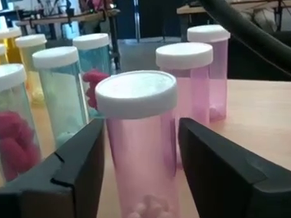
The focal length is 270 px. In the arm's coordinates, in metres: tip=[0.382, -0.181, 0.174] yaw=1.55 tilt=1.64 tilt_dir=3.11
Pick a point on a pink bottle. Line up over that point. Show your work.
Pink bottle: at (141, 150)
Where the gripper would land: (148, 133)
Error right in the picture ~ -0.004 m
Error up in the picture ~ -0.012 m
Picture right, in the arm's axes = (cos(yaw), sin(yaw)) = (cos(1.55), sin(1.55)) = (0.021, 1.000)
Picture up, in the arm's axes = (-sin(yaw), cos(yaw)) = (-1.000, 0.021)
Move = error right * picture right + error up * picture up = -0.004 * (0.021, 1.000) + (-0.012) * (-1.000, 0.021) = (0.012, -0.004) m
Target = tip + move = (0.382, -0.181) + (0.012, -0.004) = (0.394, -0.185) m
Distance to move = sqrt(0.012**2 + (-0.004)**2) = 0.013 m
Lined up to begin with (within 0.02 m)? 0.013 < 0.02, so yes
